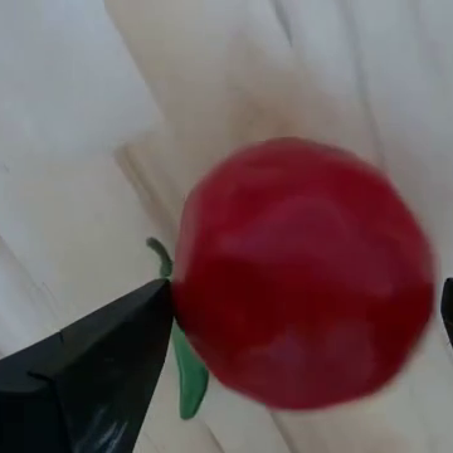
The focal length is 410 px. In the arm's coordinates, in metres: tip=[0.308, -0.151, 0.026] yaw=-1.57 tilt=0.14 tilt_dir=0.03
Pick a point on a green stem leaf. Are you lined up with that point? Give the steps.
Green stem leaf: at (183, 376)
Where the gripper would land: (309, 298)
Offset right in the image ≈ -0.042 m
Offset up in the image ≈ -0.042 m
Image right, in the arm's axes = (cos(yaw), sin(yaw)) = (cos(-1.57), sin(-1.57)) = (0.001, -1.000)
Image up, in the arm's axes = (-sin(yaw), cos(yaw)) = (1.000, 0.001)
Move = offset right · image right + offset up · image up = -0.042 · (0.001, -1.000) + (-0.042) · (1.000, 0.001) = (-0.042, 0.042) m
Target = tip + move = (0.308, -0.151) + (-0.042, 0.042) = (0.266, -0.109) m
Distance to move = √((-0.042)² + 0.042²) = 0.059 m
Lined up (within 0.02 m)? 0.059 ≥ 0.02, so no
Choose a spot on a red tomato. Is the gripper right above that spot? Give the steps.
Red tomato: at (296, 272)
Where the gripper would land: (309, 298)
Offset right in the image ≈ -0.005 m
Offset up in the image ≈ 0.015 m
Image right, in the arm's axes = (cos(yaw), sin(yaw)) = (cos(-1.57), sin(-1.57)) = (0.001, -1.000)
Image up, in the arm's axes = (-sin(yaw), cos(yaw)) = (1.000, 0.001)
Move = offset right · image right + offset up · image up = -0.005 · (0.001, -1.000) + 0.015 · (1.000, 0.001) = (0.015, 0.005) m
Target = tip + move = (0.308, -0.151) + (0.015, 0.005) = (0.323, -0.146) m
Distance to move = √(0.015² + 0.005²) = 0.016 m
Lined up (within 0.02 m)? 0.016 < 0.02, so yes
